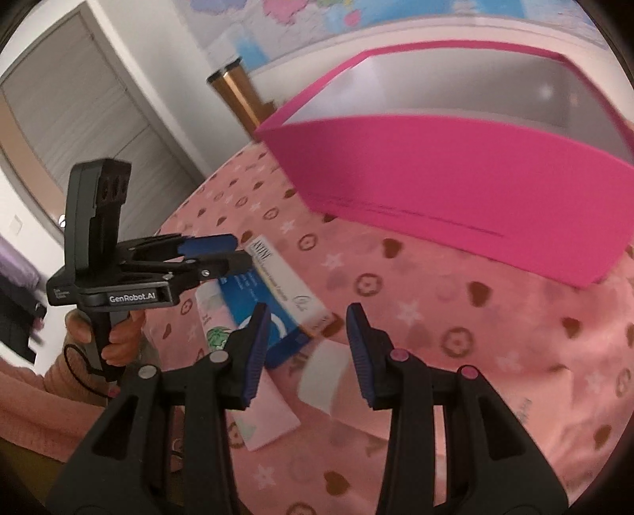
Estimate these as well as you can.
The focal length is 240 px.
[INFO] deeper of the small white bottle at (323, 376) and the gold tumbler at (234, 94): the gold tumbler
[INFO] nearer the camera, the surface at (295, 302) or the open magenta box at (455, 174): the open magenta box at (455, 174)
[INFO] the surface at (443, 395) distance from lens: 6 centimeters
